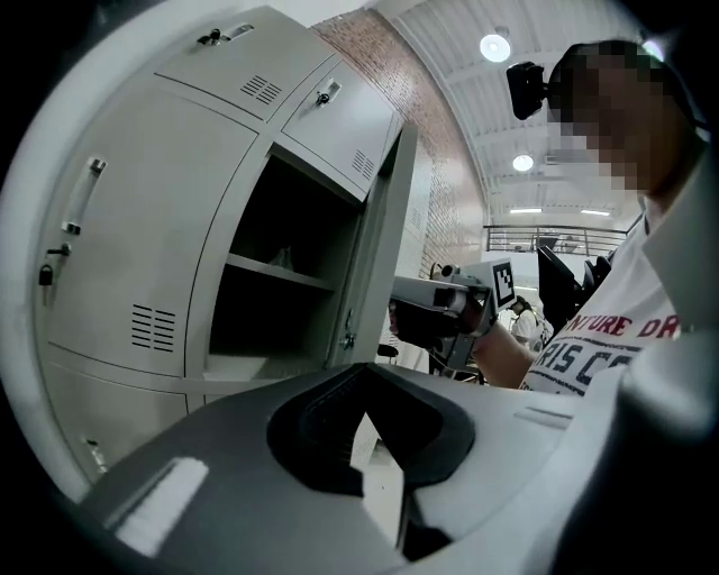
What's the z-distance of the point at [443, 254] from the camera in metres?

1.929 m.

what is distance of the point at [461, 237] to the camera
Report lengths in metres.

2.474 m.

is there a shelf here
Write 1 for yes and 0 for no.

1

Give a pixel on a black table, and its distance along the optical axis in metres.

I can't answer that: there isn't a black table in the photo.

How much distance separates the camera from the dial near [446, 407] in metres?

I can't spot any dial.

